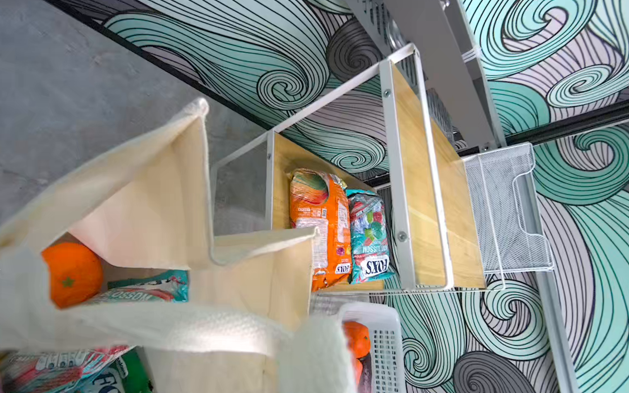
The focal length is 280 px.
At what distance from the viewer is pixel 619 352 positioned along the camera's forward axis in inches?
20.79

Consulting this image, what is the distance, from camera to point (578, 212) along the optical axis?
61.8 centimetres

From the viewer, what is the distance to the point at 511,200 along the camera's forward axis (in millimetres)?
637

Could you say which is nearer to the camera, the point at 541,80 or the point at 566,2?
the point at 566,2

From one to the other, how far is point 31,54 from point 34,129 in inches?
3.42

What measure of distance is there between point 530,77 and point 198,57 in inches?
23.82

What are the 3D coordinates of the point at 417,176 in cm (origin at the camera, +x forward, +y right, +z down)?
(25.2, 9.2, -1.6)

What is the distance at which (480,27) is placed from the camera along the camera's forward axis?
0.44 meters

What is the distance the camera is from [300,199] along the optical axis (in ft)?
1.18

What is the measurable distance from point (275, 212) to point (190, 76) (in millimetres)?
325

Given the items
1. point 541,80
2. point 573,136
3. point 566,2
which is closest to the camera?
point 566,2

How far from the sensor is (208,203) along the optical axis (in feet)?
0.42

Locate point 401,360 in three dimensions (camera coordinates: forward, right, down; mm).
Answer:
(640, 204, 363)

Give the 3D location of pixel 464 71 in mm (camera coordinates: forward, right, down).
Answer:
(298, 157, -121)

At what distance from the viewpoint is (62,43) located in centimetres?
35.9

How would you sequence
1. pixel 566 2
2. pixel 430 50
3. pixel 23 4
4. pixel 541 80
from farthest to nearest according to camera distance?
pixel 541 80
pixel 566 2
pixel 23 4
pixel 430 50

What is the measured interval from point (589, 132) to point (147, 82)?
35.46 inches

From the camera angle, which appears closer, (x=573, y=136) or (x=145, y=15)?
(x=145, y=15)

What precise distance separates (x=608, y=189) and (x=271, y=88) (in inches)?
29.02

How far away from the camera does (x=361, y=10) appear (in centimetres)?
24.7

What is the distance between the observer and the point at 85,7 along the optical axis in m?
0.39

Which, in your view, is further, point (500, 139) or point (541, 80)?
point (500, 139)

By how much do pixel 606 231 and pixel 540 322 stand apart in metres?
0.23
